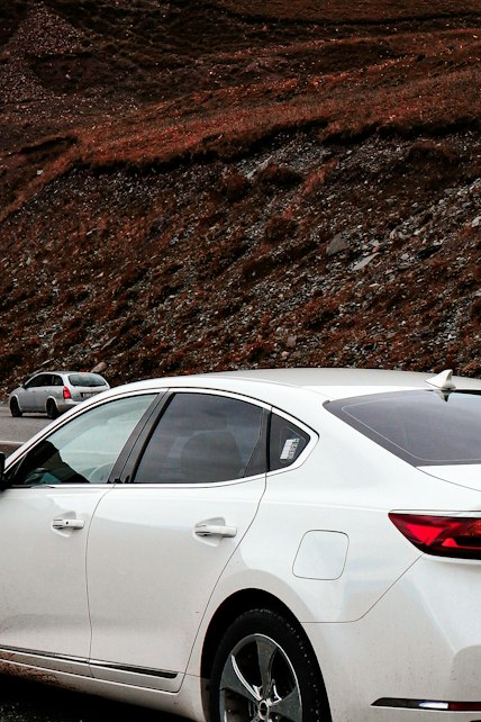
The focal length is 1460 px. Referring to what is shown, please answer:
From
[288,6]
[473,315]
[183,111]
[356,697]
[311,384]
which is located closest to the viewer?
[356,697]

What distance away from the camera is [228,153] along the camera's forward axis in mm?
38712

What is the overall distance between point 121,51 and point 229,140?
21132 mm

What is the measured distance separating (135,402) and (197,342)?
26683mm

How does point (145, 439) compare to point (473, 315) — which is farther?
point (473, 315)

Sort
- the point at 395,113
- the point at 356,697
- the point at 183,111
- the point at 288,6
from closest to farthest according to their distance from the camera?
the point at 356,697, the point at 395,113, the point at 183,111, the point at 288,6

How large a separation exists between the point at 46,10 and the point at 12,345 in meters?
27.1

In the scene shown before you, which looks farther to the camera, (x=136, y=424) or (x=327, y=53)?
(x=327, y=53)

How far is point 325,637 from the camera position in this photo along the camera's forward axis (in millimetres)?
4582

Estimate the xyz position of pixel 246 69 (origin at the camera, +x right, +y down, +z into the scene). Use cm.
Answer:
(23, -1106, 5487)

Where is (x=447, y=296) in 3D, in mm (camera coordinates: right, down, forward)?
(4097, -1279, 28605)

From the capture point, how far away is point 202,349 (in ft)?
106

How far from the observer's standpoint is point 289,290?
32.4 m

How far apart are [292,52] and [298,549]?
51.7 metres

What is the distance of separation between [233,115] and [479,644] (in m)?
39.2

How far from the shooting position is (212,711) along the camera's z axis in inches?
200

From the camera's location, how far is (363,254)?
32.2m

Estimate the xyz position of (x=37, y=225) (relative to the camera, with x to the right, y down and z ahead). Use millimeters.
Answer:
(-5852, -3927, 42330)

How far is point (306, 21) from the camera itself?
59.0m

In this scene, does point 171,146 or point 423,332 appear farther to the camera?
point 171,146

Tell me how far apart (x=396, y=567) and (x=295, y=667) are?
0.49 metres

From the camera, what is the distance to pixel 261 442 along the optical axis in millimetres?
5268

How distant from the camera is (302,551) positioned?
15.5 ft
